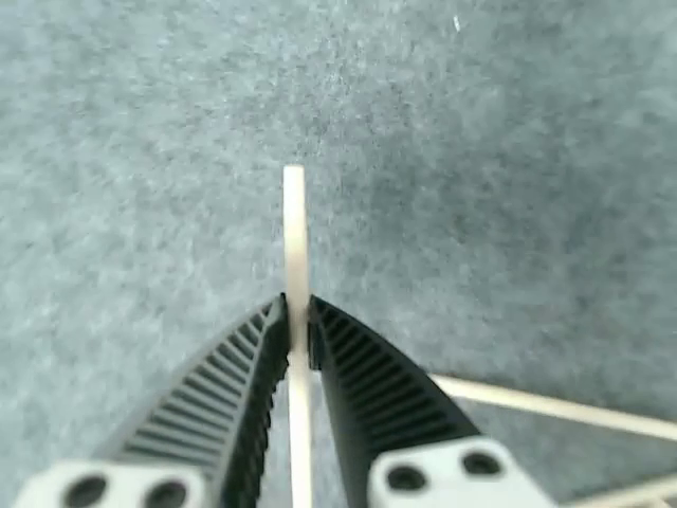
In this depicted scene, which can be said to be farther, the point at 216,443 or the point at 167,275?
the point at 167,275

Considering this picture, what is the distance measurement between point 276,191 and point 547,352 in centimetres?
11.4

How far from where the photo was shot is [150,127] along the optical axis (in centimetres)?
17.3

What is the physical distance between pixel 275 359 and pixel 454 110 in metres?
0.104

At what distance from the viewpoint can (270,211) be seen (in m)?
0.174

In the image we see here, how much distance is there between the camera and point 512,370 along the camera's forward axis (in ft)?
0.575

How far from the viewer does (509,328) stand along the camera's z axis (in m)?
0.173

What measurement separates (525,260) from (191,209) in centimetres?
12.2

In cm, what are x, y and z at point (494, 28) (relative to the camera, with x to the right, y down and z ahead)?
(5.2, -7.6, 15.9)

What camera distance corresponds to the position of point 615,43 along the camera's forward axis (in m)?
0.158

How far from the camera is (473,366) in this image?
176 mm

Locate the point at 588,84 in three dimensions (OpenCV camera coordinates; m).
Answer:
(0.083, -0.058, 0.159)

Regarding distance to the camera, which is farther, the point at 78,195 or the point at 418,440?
the point at 78,195

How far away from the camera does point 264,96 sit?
0.168 metres

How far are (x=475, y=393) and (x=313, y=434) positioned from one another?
0.063 m

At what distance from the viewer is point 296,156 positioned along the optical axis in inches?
6.69

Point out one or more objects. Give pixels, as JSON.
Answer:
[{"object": "single chopstick", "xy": [294, 233]}]
